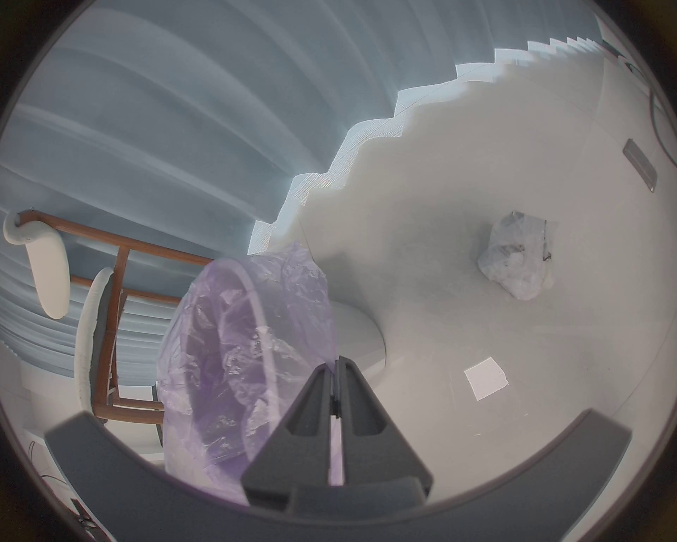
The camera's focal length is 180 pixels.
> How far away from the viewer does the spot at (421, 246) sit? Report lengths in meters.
~0.301 meters
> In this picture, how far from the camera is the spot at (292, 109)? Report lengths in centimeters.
~30.5 centimeters
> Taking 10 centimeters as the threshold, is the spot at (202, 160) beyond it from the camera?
Yep
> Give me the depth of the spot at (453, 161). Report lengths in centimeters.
~29.4 centimeters
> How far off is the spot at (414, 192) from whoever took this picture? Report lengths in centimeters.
~32.9 centimeters
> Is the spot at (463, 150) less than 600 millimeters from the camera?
Yep
